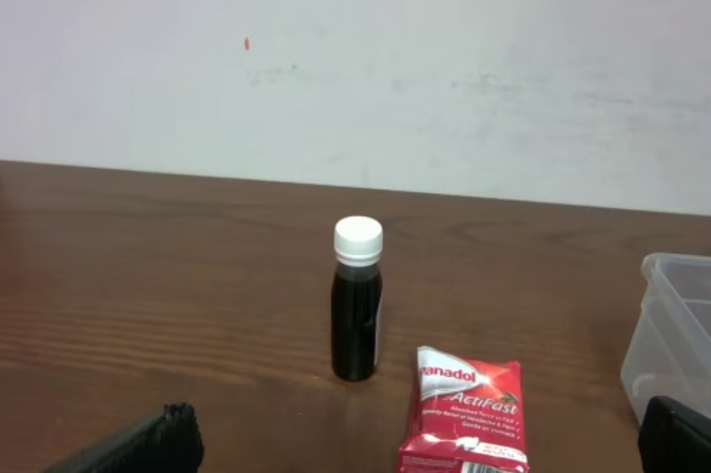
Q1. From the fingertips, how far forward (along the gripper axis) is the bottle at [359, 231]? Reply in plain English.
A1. Moving straight along its axis, the tool tip reaches the level of the bottle at [359, 231] after 18.8 cm.

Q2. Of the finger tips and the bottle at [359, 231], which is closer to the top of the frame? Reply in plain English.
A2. The bottle at [359, 231] is nearer the top of the frame than the finger tips.

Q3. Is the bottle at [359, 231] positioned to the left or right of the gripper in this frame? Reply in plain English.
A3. To reach the bottle at [359, 231], the hand has to go left.

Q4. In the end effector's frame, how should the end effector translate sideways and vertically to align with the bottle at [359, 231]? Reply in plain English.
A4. To center the bottle at [359, 231] on the tool axis, the gripper moves 3.0 cm to the left and 3.6 cm down.

